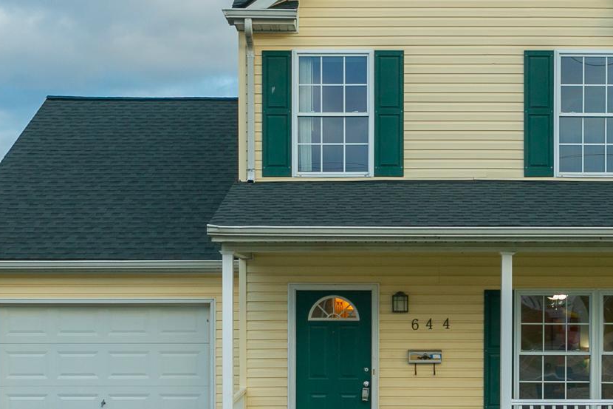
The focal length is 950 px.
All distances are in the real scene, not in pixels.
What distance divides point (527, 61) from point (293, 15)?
2.74 m

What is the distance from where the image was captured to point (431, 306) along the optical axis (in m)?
10.8

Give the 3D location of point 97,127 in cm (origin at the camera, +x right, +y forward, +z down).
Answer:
(-306, 1448, -114)

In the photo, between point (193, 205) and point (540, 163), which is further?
point (193, 205)

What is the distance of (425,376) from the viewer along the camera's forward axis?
1075 centimetres

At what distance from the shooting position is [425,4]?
11.0 metres

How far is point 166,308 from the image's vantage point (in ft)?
39.6

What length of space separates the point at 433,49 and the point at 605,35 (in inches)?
79.5

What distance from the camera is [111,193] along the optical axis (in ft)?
42.8

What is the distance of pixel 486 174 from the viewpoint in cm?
1081

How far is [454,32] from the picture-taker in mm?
10939

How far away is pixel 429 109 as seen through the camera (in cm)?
1092

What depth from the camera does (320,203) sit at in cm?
1014

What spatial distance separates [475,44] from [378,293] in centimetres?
310

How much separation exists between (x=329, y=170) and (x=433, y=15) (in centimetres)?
218

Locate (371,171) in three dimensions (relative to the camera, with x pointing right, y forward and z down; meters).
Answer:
(0.77, 10.95, -0.38)

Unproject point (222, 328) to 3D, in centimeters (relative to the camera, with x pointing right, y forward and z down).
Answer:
(-88, 1035, 133)

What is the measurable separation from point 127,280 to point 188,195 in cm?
151

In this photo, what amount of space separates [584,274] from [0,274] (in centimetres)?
710

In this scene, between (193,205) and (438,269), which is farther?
(193,205)
